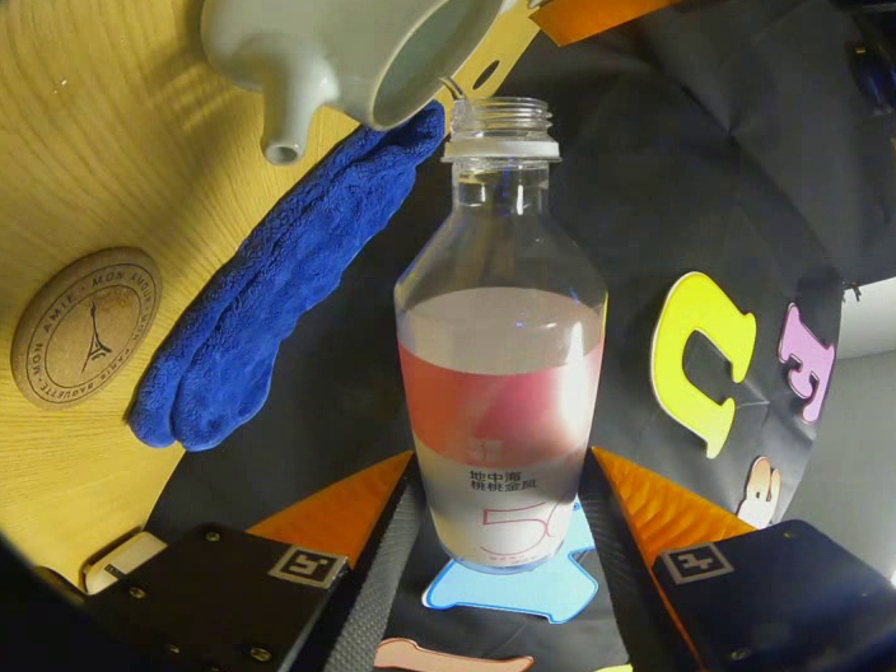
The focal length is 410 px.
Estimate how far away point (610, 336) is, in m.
0.571
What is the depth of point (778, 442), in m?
0.734
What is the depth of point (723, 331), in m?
0.685
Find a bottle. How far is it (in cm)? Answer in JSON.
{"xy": [499, 290], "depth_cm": 8.9}
